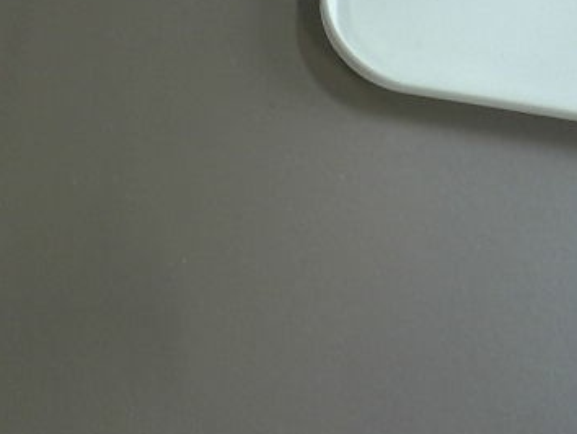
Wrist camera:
Tell me how far into the scene the spot at <532, 137> sits, measured from the camera.
A: 6.8 cm
B: 32.0 cm
C: 11.4 cm
D: 19.1 cm
Answer: B: 32.0 cm
Tell me how far into the scene the spot at <136, 221> sits, measured from the camera.
A: 6.8 cm
B: 13.4 cm
C: 3.5 cm
D: 26.4 cm
Answer: D: 26.4 cm
Tell me how far into the scene the spot at <400, 376> sits, measured from the camera.
A: 44.1 cm
B: 27.5 cm
Answer: B: 27.5 cm
Tell me how far into the scene the spot at <202, 79> sits, measured from the camera.
A: 15.2 cm
B: 102.9 cm
C: 54.3 cm
D: 28.7 cm
Answer: D: 28.7 cm
Tell me how far into the scene the spot at <154, 31> sits, measured from the camera.
A: 6.1 cm
B: 28.7 cm
C: 13.3 cm
D: 2.8 cm
Answer: B: 28.7 cm
Tell me how far into the scene the spot at <422, 170> sits, measured from the camera.
A: 62.6 cm
B: 130.1 cm
C: 30.1 cm
Answer: C: 30.1 cm
How far does the spot at <569, 407> lie from the point of view of this shot?
A: 43.7 cm
B: 19.2 cm
C: 65.8 cm
D: 29.0 cm
Answer: D: 29.0 cm
